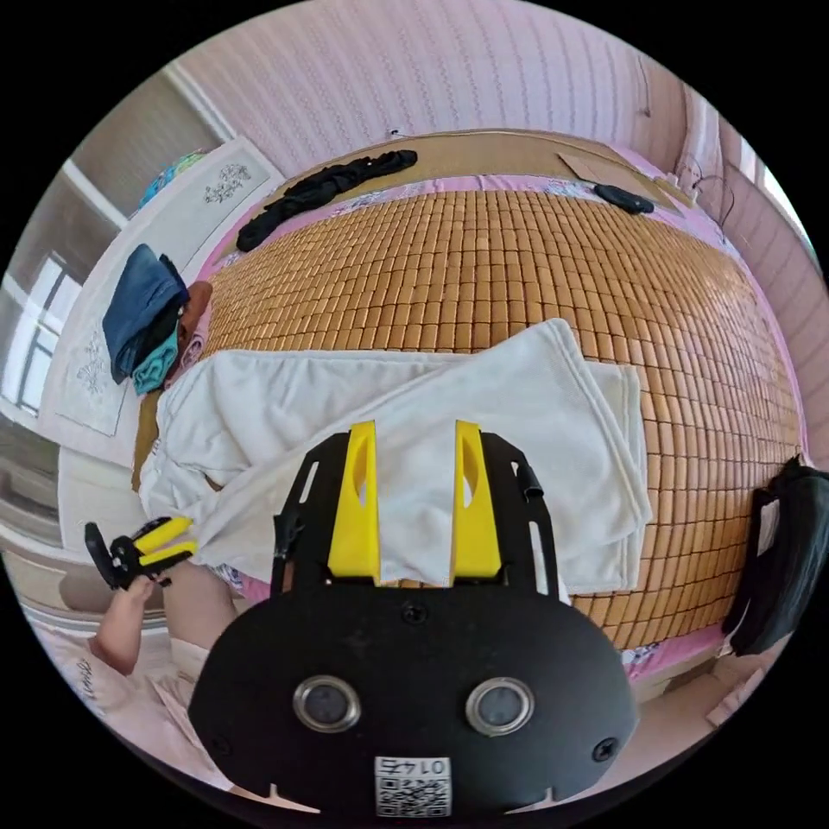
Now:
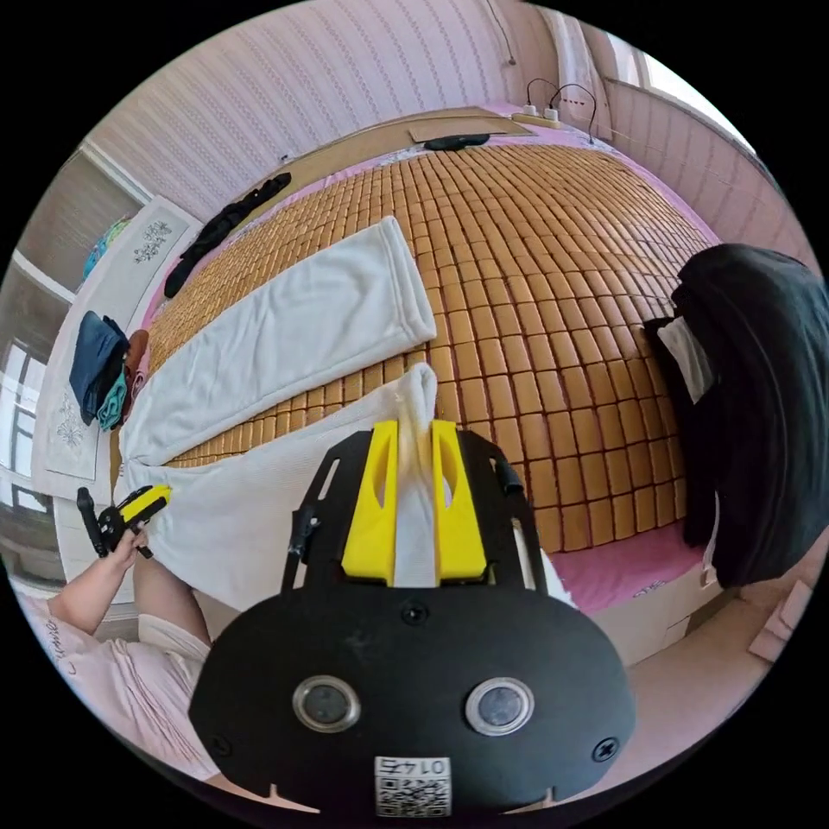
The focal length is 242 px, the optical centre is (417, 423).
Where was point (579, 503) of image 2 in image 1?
[695, 606]
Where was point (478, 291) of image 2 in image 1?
[692, 437]
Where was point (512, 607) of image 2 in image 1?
on the gripper
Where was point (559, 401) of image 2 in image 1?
[709, 542]
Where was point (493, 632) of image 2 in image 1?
on the gripper
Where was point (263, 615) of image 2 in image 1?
on the gripper
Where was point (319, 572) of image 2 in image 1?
on the gripper
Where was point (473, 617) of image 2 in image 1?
on the gripper
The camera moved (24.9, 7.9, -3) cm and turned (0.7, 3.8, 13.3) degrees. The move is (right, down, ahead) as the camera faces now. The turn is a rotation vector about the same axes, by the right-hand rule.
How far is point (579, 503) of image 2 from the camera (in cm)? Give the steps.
Match in image 1: (695, 606)
Lens distortion: too large to triangulate
Depth by eye ≈ 15.7 cm
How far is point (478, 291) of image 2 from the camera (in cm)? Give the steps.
Match in image 1: (692, 437)
Lens distortion: too large to triangulate
Depth by eye ≈ 22.1 cm
